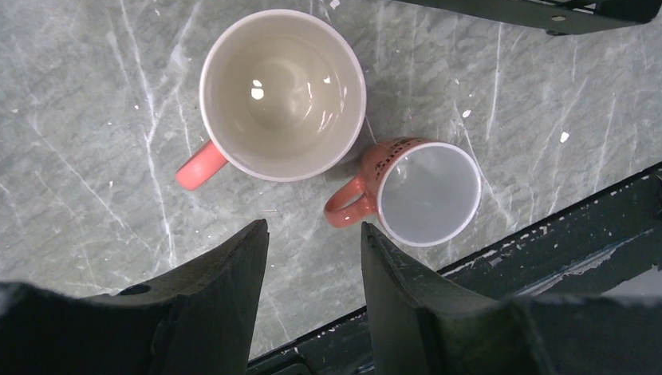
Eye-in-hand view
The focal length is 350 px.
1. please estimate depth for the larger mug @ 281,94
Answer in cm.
The camera is 26.0 cm from the larger mug @ 281,94.
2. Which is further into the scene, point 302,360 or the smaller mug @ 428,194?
Point 302,360 is more distant.
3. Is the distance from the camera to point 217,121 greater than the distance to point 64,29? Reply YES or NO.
NO
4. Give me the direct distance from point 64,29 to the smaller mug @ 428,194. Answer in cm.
Roughly 28.1 cm in a straight line.
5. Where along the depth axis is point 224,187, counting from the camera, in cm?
Maybe 27.7 cm.
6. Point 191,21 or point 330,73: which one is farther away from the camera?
Point 191,21 is farther.
